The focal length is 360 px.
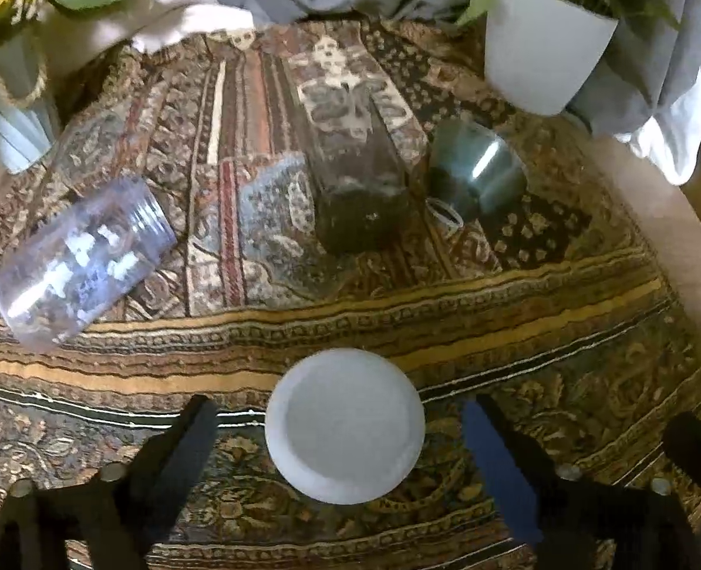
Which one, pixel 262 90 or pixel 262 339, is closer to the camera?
pixel 262 339

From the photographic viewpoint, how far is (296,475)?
0.116 m

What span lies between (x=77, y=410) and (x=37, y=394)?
4.3 centimetres

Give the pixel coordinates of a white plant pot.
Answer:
[545,55]

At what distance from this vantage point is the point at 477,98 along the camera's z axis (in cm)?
33.9

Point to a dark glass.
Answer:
[357, 184]

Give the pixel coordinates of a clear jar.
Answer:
(81, 261)

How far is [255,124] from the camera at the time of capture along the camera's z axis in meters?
0.304

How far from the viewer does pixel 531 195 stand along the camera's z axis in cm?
27.4

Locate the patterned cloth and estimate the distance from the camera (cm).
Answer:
[462,314], 21.7 cm

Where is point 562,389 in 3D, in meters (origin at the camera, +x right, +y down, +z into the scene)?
(0.135, 0.065, 0.193)

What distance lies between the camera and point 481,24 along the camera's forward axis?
0.350 metres

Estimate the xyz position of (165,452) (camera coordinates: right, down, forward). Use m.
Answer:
(-0.047, 0.042, 0.075)

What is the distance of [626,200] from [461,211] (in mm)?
228

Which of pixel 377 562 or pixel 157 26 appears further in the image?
pixel 157 26

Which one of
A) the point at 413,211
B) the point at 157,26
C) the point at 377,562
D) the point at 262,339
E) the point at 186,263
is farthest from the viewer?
the point at 157,26

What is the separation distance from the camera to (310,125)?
20.8cm

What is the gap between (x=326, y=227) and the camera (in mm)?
206

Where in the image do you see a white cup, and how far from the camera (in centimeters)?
(345, 426), 12.3 centimeters

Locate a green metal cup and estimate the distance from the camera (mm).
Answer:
(474, 173), 215 mm

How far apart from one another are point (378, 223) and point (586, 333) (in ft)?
0.540

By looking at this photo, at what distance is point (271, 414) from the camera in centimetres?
12.7

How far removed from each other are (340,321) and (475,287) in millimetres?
92
